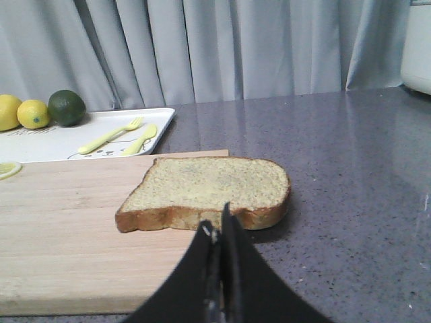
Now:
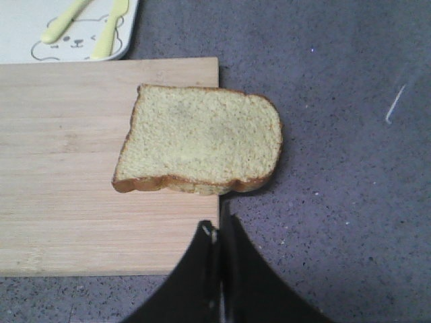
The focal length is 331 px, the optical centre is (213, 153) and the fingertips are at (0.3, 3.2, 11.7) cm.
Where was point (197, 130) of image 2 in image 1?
[205, 179]
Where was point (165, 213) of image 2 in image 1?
[166, 246]
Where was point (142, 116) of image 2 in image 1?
[155, 174]
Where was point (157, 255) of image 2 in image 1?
[151, 280]
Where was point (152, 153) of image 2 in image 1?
[160, 194]
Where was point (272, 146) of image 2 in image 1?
[279, 188]
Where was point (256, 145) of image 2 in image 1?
[263, 187]
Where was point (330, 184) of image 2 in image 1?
[349, 231]
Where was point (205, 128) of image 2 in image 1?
[213, 178]
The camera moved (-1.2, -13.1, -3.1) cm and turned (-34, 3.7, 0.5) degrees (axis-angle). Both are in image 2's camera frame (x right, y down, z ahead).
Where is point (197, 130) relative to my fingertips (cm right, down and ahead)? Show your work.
Same point in image 1: (205, 179)
Lens distortion: small
Corrected for the turn = (205, 179) rotated by (34, -3.7, -0.5) degrees = (179, -35)
Parallax in y = -35 - 130 = -165 px
Pixels from centre = -35 - 153 = -188 px
Depth = (focal length * move down - pixels from centre * move ahead) / parallax = (331 * (-13.1) - (-188) * (-3.1)) / (-165) = (-4336.1 - 582.8) / (-165) = -4918.9 / (-165) = 29.8 cm
Right of the camera = (x - centre x) * depth / focal length = (197 - 213) * 29.8 / 331 = -1.4 cm
Down from the camera = (y - centre y) * depth / focal length = (130 - 153) * 29.8 / 331 = -2.1 cm
From the fingertips = (right, down, depth) - fingertips = (-1.4, -2.1, 29.8) - (0.3, 3.2, 11.7) = (-1.7, -5.3, 18.1) cm
If I closed now, would that point be between the fingertips? no
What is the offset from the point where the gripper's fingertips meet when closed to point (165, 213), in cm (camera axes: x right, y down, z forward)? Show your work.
Same point in image 1: (166, 246)
Lens distortion: small
Corrected for the turn = (166, 246) rotated by (34, -3.7, -0.5) degrees = (142, 44)
Parallax in y = 44 - 213 = -169 px
Pixels from centre = 44 - 153 = -109 px
Depth = (focal length * move down - pixels from centre * move ahead) / parallax = (331 * (-13.1) - (-109) * (-3.1)) / (-169) = (-4336.1 - 337.9) / (-169) = -4674 / (-169) = 27.7 cm
Right of the camera = (x - centre x) * depth / focal length = (165 - 213) * 27.7 / 331 = -4.0 cm
Down from the camera = (y - centre y) * depth / focal length = (213 - 153) * 27.7 / 331 = 5.0 cm
From the fingertips = (right, down, depth) - fingertips = (-4.0, 5.0, 27.7) - (0.3, 3.2, 11.7) = (-4.3, 1.8, 16.0) cm
If I closed now, would that point be between the fingertips? no
